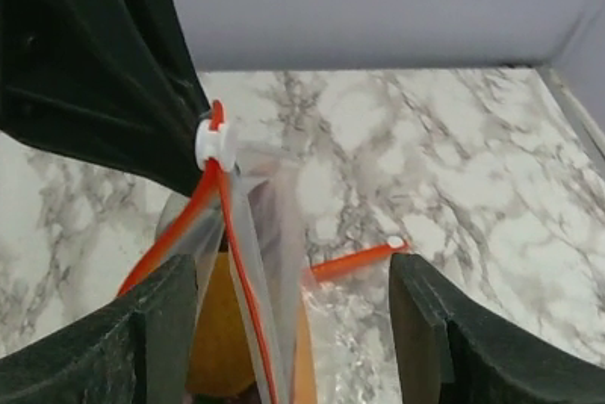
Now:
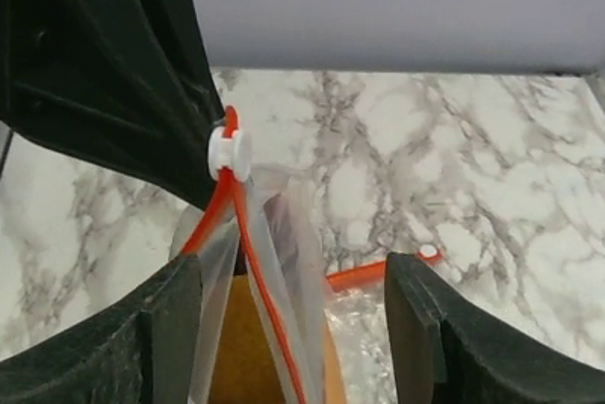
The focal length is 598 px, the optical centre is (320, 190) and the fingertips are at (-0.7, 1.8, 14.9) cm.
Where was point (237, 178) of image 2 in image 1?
[223, 168]
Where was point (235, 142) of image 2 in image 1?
[221, 135]
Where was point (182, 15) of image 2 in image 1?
[164, 14]
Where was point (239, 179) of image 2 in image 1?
[225, 169]
